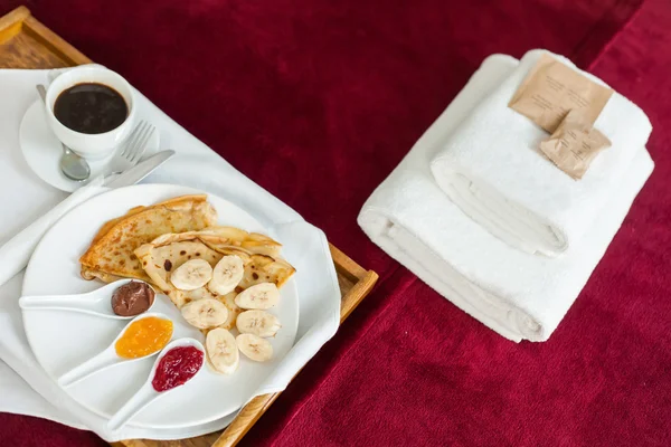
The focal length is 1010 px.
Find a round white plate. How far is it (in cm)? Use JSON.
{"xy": [98, 332], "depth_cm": 95.9}
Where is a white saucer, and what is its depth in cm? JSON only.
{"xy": [53, 150], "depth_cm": 105.2}
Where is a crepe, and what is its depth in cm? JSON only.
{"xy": [213, 254], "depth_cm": 101.0}
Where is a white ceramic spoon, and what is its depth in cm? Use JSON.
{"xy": [82, 302], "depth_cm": 96.1}
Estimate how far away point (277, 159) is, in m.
1.28
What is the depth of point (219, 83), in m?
1.32
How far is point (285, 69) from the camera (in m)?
1.35
